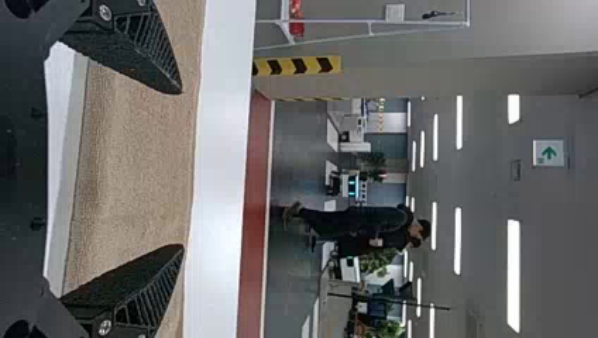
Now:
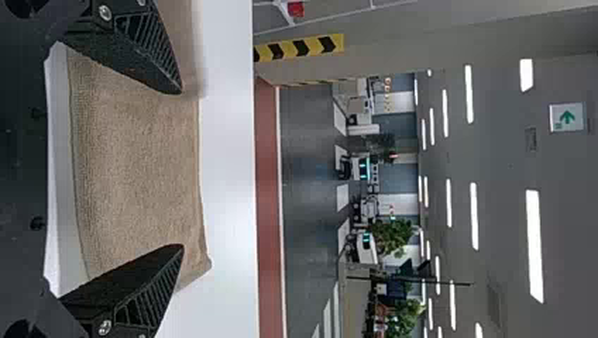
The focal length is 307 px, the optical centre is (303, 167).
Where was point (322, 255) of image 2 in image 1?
[305, 269]
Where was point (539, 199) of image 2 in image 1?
[520, 229]
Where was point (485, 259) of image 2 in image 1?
[466, 284]
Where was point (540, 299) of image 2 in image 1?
[517, 328]
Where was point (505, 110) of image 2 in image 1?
[492, 140]
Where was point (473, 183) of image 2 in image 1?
[458, 208]
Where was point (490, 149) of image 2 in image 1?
[476, 177]
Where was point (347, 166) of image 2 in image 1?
[336, 182]
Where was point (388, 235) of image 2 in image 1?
[372, 254]
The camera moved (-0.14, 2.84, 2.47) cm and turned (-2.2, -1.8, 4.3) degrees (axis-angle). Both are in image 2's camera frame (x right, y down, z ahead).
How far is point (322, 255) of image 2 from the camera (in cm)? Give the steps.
In image 1: (305, 269)
Lens distortion: small
With the camera's turn undone = (305, 269) rotated by (2.2, 1.8, -4.3) degrees = (322, 255)
Shift in x = 322 - 322 = 0 px, too small to triangulate
Estimated depth ≈ 510.8 cm
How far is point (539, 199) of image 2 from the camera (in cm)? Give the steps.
In image 1: (520, 229)
Lens distortion: small
With the camera's turn undone = (520, 229) rotated by (2.2, 1.8, -4.3) degrees = (537, 201)
Shift in x = 537 - 539 = -2 px, too small to triangulate
Estimated depth ≈ 335.0 cm
